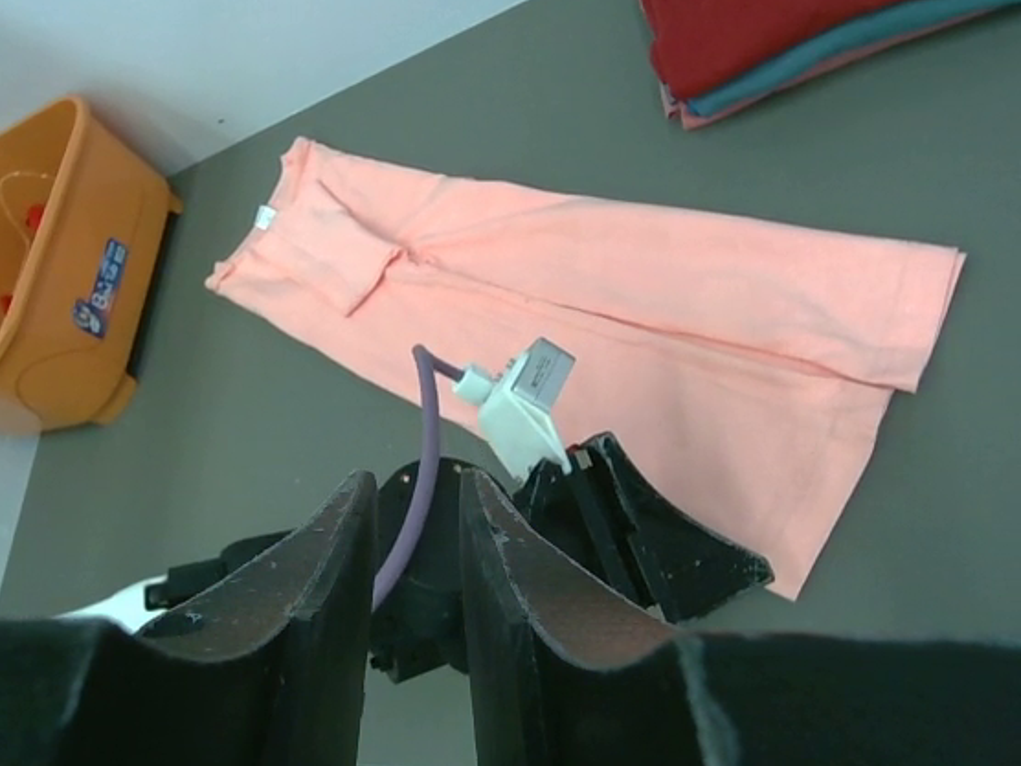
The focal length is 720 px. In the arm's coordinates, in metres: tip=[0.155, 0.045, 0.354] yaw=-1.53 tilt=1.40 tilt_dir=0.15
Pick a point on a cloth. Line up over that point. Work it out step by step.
Cloth: pixel (746, 348)
Going straight down, the gripper lands at: (735, 662)
Gap right in the image ~ 0.045 m
Gap up in the image ~ 0.192 m
Image right, in the arm's axes = (cos(yaw), sin(yaw)) = (cos(-1.53), sin(-1.53)) = (0.041, -0.999)
Image up, in the arm's axes = (-sin(yaw), cos(yaw)) = (0.999, 0.041)
Move = gap right * image right + gap up * image up = 0.045 * (0.041, -0.999) + 0.192 * (0.999, 0.041) = (0.194, -0.037) m
Goal = tip + move = (0.155, 0.045) + (0.194, -0.037) = (0.349, 0.008) m
Length of the move = sqrt(0.194**2 + (-0.037)**2) = 0.197 m
Lined up before moving (within 0.02 m)? 0.197 >= 0.02, so no
